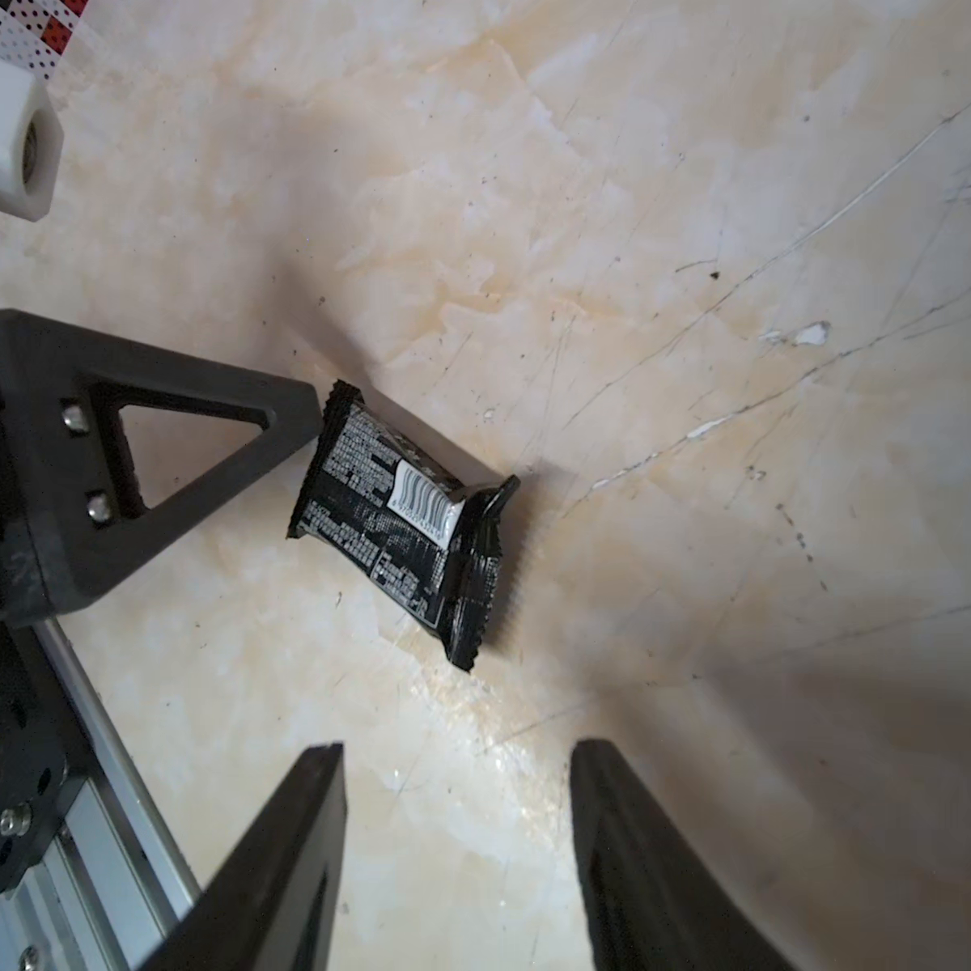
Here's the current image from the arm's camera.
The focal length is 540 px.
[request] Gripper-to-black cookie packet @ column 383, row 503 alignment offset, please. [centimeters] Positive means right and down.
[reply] -2.1, -0.8
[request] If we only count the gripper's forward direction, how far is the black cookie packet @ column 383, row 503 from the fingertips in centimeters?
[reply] 8.2
